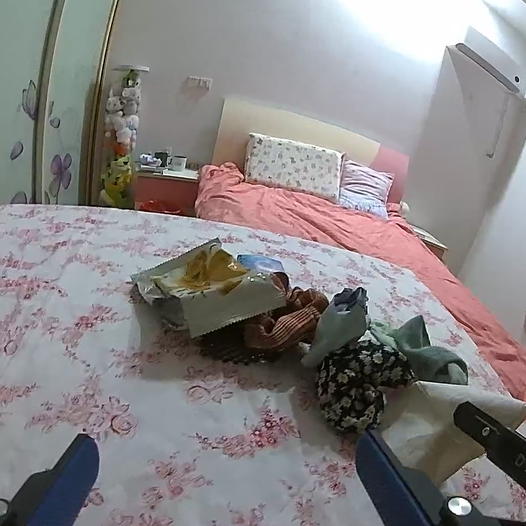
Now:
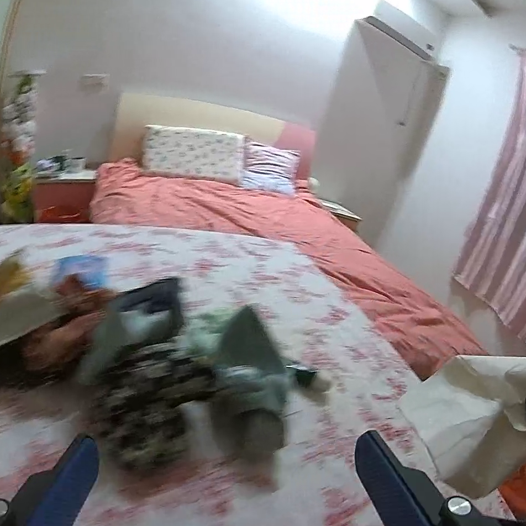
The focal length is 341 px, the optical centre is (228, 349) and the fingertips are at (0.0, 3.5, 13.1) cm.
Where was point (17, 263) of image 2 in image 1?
[225, 252]
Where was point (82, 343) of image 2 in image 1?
[304, 332]
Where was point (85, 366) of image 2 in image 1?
[313, 350]
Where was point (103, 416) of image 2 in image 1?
[328, 390]
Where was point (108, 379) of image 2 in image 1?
[335, 362]
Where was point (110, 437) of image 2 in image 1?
[333, 408]
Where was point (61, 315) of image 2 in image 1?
[282, 305]
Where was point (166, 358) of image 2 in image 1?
[380, 350]
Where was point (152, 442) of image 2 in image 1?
[367, 413]
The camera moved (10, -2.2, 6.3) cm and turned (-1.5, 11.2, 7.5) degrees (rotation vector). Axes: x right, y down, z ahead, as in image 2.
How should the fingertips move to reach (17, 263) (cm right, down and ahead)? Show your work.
Same point in image 1: (225, 252)
Lens distortion: too large to triangulate
Estimated depth ~ 23.8 cm
Right of the camera ~ -17.6 cm
Down from the camera ~ -7.2 cm
From the fingertips = (right, down, depth) - fingertips = (-17.6, -7.2, 23.8) - (0.0, 3.5, 13.1) = (-17.6, -10.7, 10.7) cm
Would closing now pinch that exact spot? no
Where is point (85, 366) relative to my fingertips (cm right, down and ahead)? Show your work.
Same point in image 1: (313, 350)
Lens distortion: small
With the camera's turn undone = (313, 350) rotated by (1.5, -11.2, -7.5) degrees = (244, 335)
Shift in x = 244 - 85 = 159 px
Pixels from centre = 244 - 228 = 16 px
Depth = (focal length * move right - pixels from centre * move ahead) / shift = (341 * 10 - 16 * 6.3) / 159 = (3410 - 100.8) / 159 = 3309.2 / 159 = 20.8 cm
Right of the camera ~ -9.3 cm
Down from the camera ~ 1.1 cm
From the fingertips = (right, down, depth) - fingertips = (-9.3, 1.1, 20.8) - (0.0, 3.5, 13.1) = (-9.3, -2.4, 7.7) cm
Would closing now pinch that exact spot? no
